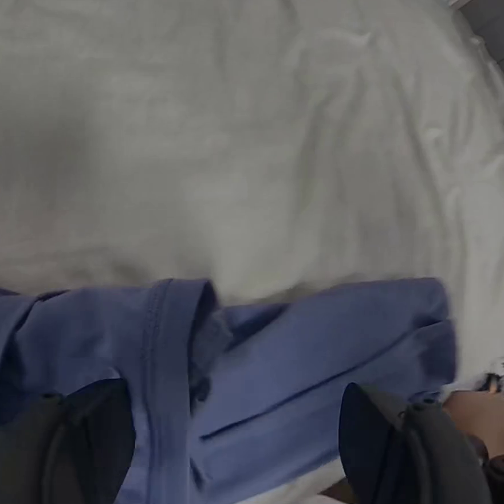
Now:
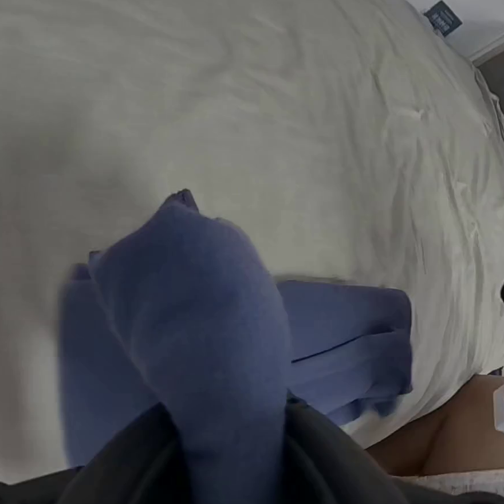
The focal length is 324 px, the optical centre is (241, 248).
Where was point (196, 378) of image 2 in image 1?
moved
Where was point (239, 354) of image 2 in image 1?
moved
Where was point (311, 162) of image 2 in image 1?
[123, 102]
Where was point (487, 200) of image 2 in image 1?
[471, 154]
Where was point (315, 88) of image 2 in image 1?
[162, 5]
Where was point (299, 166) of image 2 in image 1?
[96, 110]
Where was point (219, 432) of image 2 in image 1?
moved
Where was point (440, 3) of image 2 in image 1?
out of view
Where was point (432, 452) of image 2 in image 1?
hidden
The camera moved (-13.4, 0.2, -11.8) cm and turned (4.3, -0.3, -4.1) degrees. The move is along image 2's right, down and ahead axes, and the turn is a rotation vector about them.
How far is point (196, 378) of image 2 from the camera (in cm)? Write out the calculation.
Match in image 1: it moved, so can't triangulate
Depth ≈ 7.4 cm
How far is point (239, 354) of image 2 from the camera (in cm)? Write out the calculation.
Match in image 1: it moved, so can't triangulate
Depth ≈ 7.5 cm
